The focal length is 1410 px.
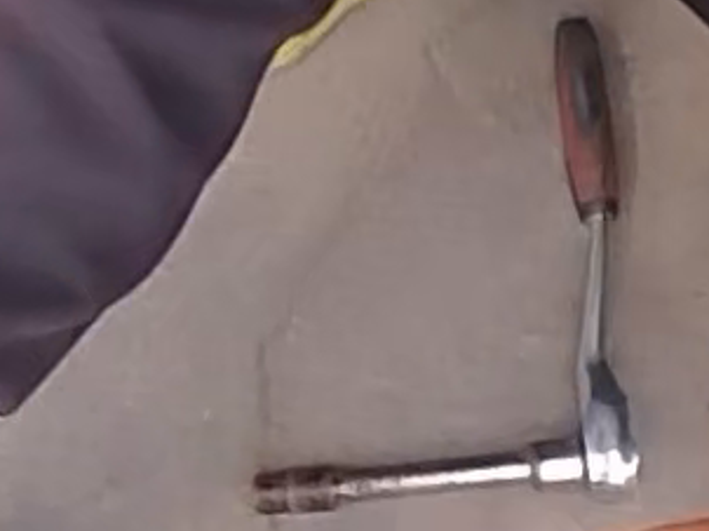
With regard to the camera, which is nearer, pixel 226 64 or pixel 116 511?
pixel 226 64

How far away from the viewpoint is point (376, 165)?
2.350ft

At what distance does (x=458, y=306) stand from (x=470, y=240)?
0.034m

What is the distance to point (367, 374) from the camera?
69.1cm

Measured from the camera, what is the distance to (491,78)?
72.2cm

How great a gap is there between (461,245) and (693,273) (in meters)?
0.117

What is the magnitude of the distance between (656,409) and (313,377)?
0.550 ft

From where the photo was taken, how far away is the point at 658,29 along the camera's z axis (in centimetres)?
72.2

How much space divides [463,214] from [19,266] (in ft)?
1.306

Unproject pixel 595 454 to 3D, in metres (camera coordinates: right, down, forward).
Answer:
(0.110, 0.086, 0.638)

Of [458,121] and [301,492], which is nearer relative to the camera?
[301,492]

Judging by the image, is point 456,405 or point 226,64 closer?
point 226,64

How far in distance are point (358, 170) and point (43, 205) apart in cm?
38.6

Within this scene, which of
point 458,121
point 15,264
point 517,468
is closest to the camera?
point 15,264

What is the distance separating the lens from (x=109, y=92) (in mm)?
345

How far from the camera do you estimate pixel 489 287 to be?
0.700 metres

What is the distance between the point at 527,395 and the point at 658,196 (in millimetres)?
124

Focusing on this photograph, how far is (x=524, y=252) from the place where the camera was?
0.703 metres

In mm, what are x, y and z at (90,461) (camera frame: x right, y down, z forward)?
(-125, 93, 672)

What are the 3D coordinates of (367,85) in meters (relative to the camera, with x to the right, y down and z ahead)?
(0.007, -0.092, 0.722)

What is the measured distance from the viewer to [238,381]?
2.247ft

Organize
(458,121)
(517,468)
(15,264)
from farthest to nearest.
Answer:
1. (458,121)
2. (517,468)
3. (15,264)

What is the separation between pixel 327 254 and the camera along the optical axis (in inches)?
27.84
